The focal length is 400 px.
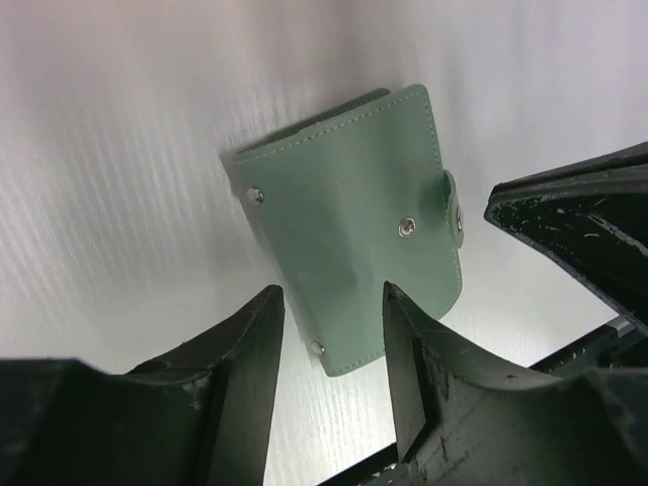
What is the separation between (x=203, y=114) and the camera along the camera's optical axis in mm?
140

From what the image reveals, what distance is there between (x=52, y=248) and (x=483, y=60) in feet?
0.65

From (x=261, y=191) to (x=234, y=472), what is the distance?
94 mm

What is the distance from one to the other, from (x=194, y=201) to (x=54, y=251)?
0.05 meters

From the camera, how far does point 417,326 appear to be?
0.10 metres

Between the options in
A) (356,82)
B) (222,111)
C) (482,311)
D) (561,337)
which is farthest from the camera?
(561,337)

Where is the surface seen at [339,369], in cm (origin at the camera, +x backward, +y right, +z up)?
(-17.7, 0.5, -5.6)

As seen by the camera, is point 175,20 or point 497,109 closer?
point 175,20

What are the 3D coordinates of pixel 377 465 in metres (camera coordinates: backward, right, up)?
(-0.215, 0.026, -0.121)

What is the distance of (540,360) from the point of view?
26.3cm

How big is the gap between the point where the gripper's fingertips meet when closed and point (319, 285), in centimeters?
1.5

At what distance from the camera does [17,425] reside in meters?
0.03

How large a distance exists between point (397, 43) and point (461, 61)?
0.120ft

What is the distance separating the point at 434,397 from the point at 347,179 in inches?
3.94

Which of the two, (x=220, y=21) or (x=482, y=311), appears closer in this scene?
(x=220, y=21)

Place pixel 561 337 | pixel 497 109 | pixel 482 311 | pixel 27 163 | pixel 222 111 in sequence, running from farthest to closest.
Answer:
1. pixel 561 337
2. pixel 482 311
3. pixel 497 109
4. pixel 222 111
5. pixel 27 163

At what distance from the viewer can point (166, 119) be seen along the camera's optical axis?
135mm

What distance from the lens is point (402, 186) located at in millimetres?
166

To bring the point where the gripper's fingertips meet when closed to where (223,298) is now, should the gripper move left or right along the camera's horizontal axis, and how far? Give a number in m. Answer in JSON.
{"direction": "left", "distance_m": 0.043}

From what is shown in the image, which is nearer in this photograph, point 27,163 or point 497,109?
point 27,163

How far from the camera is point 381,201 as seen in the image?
16.3 centimetres

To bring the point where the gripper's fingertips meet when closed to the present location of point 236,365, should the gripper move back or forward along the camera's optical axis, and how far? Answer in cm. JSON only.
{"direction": "back", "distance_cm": 7.0}

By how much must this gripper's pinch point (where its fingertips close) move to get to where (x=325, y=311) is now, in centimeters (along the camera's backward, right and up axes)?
(-1.8, -0.2, -0.9)

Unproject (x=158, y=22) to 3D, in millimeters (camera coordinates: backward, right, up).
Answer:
(-128, -56, 72)

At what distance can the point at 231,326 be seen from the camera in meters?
0.10

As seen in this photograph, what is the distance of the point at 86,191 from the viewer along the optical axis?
0.13 metres
